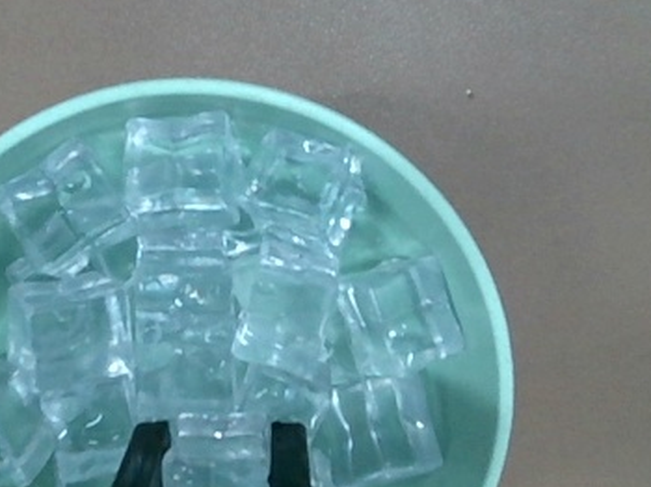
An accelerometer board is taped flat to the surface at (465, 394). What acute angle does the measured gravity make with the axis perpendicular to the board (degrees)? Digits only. 62
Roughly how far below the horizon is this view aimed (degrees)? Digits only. 77
